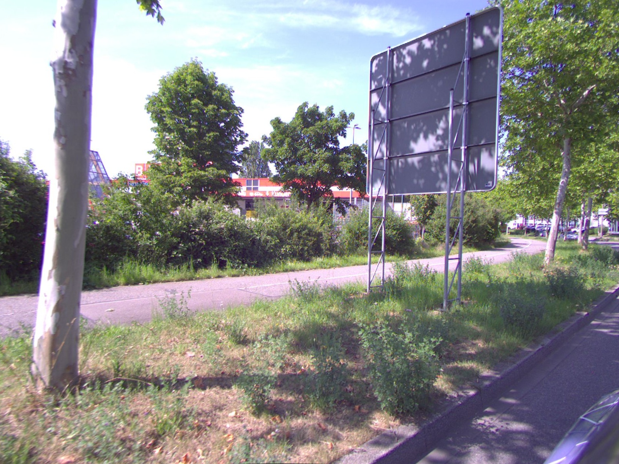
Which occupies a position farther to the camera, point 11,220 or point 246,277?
point 246,277

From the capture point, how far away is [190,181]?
1735 cm

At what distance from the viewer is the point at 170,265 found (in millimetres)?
10411

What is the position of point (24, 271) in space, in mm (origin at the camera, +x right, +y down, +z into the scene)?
(-6705, 891, 8622)

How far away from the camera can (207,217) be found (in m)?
12.3

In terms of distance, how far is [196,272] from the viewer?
1080 centimetres

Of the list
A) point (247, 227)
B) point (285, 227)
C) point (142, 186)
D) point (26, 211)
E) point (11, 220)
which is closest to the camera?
point (11, 220)

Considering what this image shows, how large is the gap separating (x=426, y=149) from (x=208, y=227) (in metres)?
6.82

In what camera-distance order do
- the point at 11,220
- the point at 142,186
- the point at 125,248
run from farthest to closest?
the point at 142,186, the point at 125,248, the point at 11,220

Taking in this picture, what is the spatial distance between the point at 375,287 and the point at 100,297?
5364 millimetres

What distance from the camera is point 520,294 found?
25.9 ft

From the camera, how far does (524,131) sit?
17.4m

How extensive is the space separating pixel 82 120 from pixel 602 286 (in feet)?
37.1

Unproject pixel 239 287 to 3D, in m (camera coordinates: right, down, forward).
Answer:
(-1.65, 1.25, 8.96)

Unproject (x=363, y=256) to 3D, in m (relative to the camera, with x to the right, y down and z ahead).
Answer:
(2.30, 1.02, 16.76)

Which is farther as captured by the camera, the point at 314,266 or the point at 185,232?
the point at 314,266

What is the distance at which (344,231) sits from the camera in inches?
753

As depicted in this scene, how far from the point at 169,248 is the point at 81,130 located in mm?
9020

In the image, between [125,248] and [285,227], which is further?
[285,227]

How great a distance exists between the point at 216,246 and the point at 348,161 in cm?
1170

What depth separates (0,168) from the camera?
8250 mm

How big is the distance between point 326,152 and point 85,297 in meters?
15.4

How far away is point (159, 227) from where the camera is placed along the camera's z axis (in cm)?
1138
